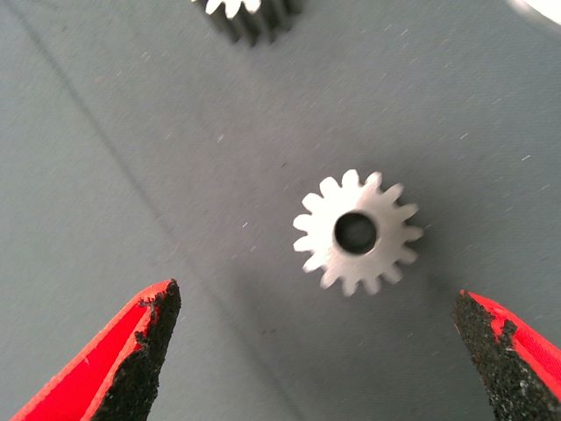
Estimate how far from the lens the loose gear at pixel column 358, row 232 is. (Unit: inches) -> 5.2 in.
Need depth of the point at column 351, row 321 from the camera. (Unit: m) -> 0.134 m.
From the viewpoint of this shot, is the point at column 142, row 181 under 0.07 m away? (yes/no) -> No.
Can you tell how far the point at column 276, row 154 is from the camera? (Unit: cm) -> 13.7 cm.
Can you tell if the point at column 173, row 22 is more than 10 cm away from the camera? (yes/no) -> Yes.
